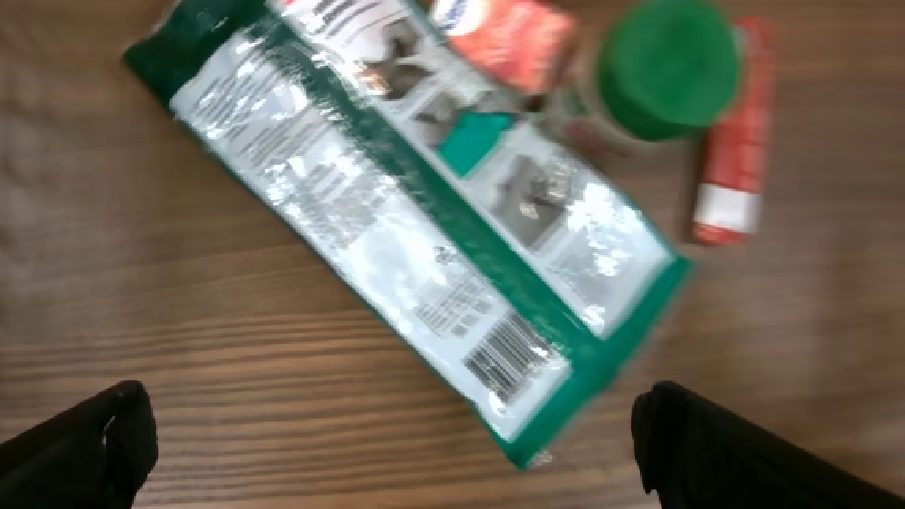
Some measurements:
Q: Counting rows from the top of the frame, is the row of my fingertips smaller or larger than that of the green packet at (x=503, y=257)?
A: larger
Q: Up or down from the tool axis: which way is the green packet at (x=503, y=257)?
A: down
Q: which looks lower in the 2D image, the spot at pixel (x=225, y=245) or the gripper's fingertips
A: the gripper's fingertips
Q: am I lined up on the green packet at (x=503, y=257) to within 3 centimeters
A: no
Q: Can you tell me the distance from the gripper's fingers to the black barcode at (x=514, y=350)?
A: approximately 16.6 centimeters
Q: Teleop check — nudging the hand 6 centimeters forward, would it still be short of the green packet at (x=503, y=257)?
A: yes
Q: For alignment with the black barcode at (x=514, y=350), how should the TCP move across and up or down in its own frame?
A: 5.5 centimeters right, then 9.2 centimeters down
